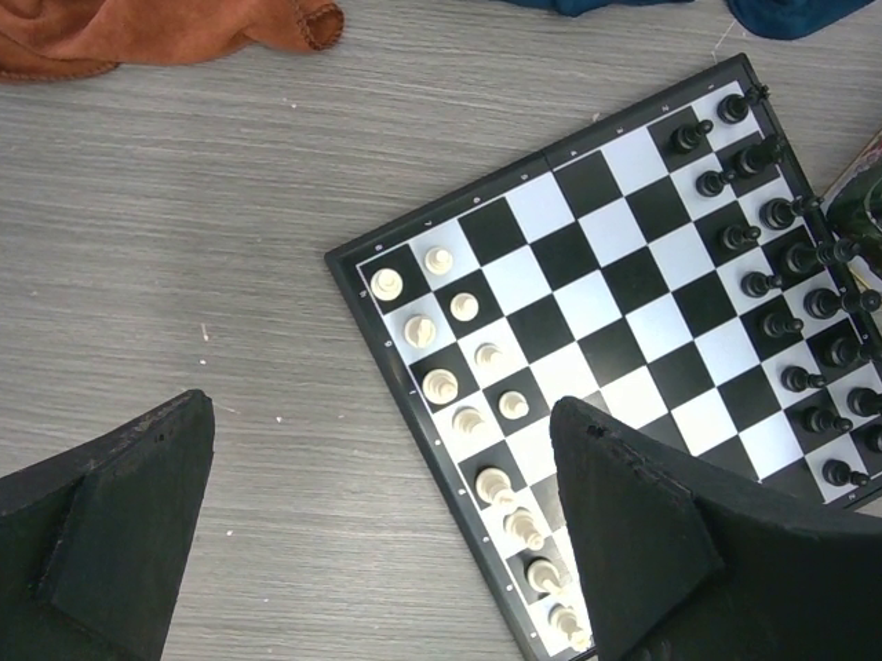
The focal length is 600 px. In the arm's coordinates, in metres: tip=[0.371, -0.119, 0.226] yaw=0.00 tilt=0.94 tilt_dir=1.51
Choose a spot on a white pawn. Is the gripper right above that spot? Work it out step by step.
White pawn: pixel (521, 526)
Spot straight below the gripper: (355, 385)
Error right in the image ≈ 0.092 m
Error up in the image ≈ -0.079 m
Image right, in the arm's axes = (cos(yaw), sin(yaw)) = (cos(0.00), sin(0.00)) = (1.000, 0.000)
Image up, in the arm's axes = (-sin(yaw), cos(yaw)) = (0.000, 1.000)
Move = error right × image right + error up × image up = 0.092 × (1.000, 0.000) + (-0.079) × (0.000, 1.000) = (0.092, -0.079) m
New position = tip + move = (0.371, -0.119) + (0.092, -0.079) = (0.463, -0.198) m
Distance to move = √(0.092² + (-0.079)²) = 0.121 m
Lined up (within 0.02 m)? 0.121 ≥ 0.02, so no
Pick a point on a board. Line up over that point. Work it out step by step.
Board: pixel (598, 269)
Spot straight below the gripper: (355, 385)
Error right in the image ≈ 0.141 m
Error up in the image ≈ 0.068 m
Image right, in the arm's axes = (cos(yaw), sin(yaw)) = (cos(0.00), sin(0.00)) = (1.000, 0.000)
Image up, in the arm's axes = (-sin(yaw), cos(yaw)) = (0.000, 1.000)
Move = error right × image right + error up × image up = 0.141 × (1.000, 0.000) + 0.068 × (0.000, 1.000) = (0.141, 0.068) m
New position = tip + move = (0.371, -0.119) + (0.141, 0.068) = (0.512, -0.051) m
Distance to move = √(0.141² + 0.068²) = 0.157 m
Lined up before the move (within 0.02 m)? 0.157 ≥ 0.02, so no
